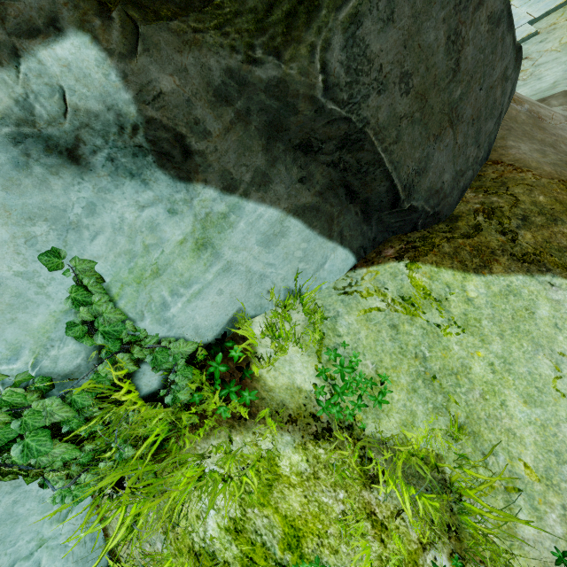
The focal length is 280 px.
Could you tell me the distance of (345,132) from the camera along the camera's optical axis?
6.29ft

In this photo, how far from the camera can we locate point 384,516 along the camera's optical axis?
208 cm

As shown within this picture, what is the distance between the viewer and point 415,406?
2.23 meters

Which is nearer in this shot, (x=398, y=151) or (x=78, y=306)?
(x=78, y=306)

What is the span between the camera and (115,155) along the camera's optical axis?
179 centimetres

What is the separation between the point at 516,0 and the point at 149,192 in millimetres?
14635

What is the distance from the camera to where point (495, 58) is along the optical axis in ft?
7.84

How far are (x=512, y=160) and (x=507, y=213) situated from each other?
1060 millimetres

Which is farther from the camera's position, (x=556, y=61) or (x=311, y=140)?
(x=556, y=61)

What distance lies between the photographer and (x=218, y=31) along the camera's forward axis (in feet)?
4.99

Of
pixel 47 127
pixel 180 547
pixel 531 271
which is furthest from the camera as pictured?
pixel 531 271

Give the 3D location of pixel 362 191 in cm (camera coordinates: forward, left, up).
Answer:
(242, -68, 78)

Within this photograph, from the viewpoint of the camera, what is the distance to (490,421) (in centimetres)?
209

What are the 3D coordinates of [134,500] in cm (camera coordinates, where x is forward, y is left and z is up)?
(193, 102, -148)

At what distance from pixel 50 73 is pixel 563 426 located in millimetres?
3788

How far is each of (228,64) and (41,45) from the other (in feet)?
2.84

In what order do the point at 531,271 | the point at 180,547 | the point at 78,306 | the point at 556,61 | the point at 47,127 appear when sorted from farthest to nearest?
the point at 556,61
the point at 531,271
the point at 180,547
the point at 78,306
the point at 47,127

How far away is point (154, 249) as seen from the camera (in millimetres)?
2088

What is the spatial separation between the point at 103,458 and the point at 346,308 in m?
2.12

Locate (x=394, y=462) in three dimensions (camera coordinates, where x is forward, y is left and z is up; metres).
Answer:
(2.15, -0.84, -1.36)

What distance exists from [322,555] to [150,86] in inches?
131

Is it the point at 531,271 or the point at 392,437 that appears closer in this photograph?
the point at 392,437

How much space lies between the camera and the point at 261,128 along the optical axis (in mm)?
1882
